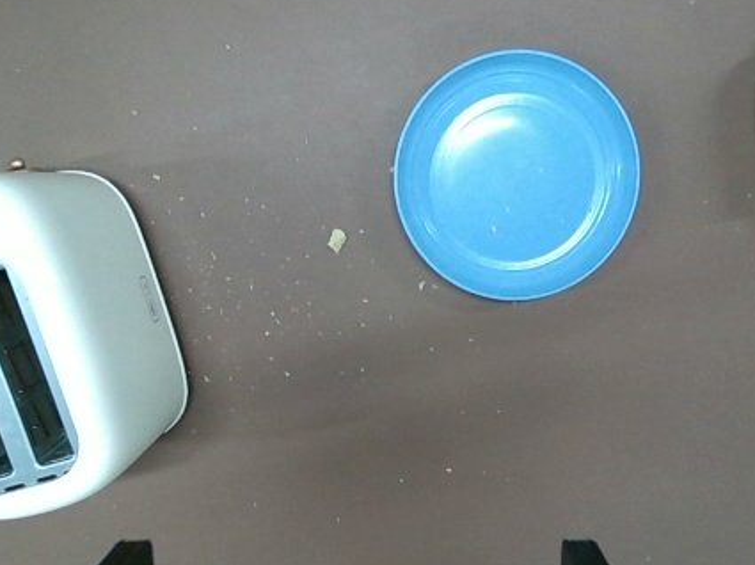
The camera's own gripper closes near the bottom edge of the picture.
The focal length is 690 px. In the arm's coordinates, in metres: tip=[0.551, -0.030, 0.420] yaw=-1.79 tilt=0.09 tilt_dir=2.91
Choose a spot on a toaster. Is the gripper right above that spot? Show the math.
Toaster: pixel (9, 290)
Where the gripper would land: (392, 276)
Offset right in the image: about -0.249 m
Offset up in the image: about 0.017 m (measured in the arm's xy plane; from this camera angle, the point appears below the landing spot)
Image right, in the arm's axes = (cos(yaw), sin(yaw)) = (cos(-1.79), sin(-1.79)) = (-0.217, -0.976)
Image up, in the arm's axes = (-sin(yaw), cos(yaw)) = (0.976, -0.217)
Move = offset right * image right + offset up * image up = -0.249 * (-0.217, -0.976) + 0.017 * (0.976, -0.217) = (0.071, 0.239) m
New position = tip + move = (0.551, -0.030) + (0.071, 0.239) = (0.622, 0.209) m
Length of the move = sqrt(0.071^2 + 0.239^2) = 0.249 m
Lined up (within 0.02 m)? 0.249 >= 0.02, so no
